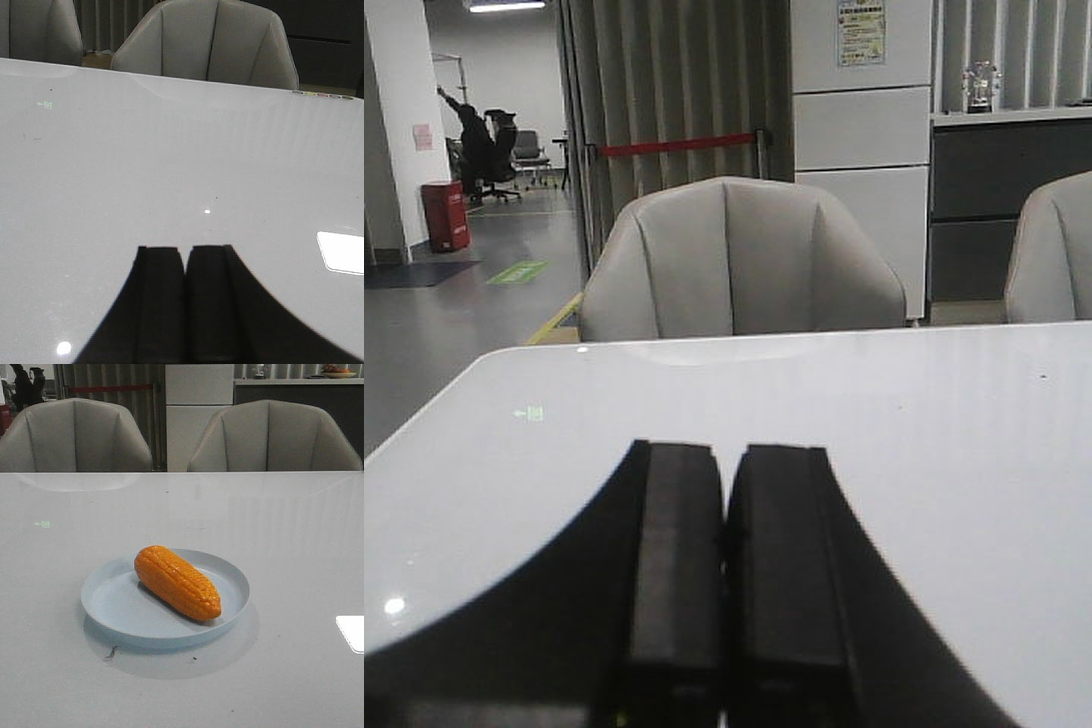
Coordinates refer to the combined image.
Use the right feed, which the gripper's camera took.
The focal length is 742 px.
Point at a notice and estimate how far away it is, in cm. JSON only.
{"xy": [862, 31], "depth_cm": 309.9}
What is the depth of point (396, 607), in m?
0.443
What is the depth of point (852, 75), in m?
3.157
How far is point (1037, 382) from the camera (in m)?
0.724
